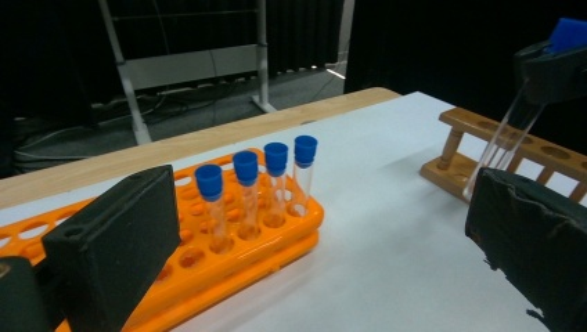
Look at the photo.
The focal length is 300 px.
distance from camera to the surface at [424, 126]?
approx. 483 mm
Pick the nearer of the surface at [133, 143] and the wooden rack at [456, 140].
the wooden rack at [456, 140]
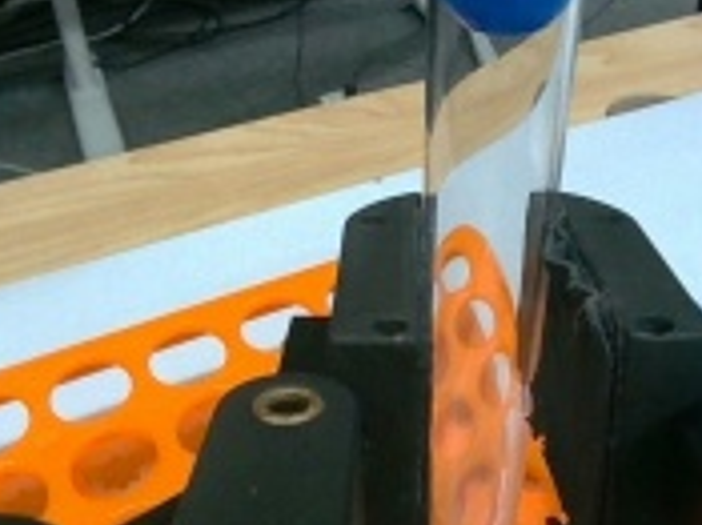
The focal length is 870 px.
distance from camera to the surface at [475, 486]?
approx. 93 mm
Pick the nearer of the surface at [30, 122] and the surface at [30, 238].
the surface at [30, 238]
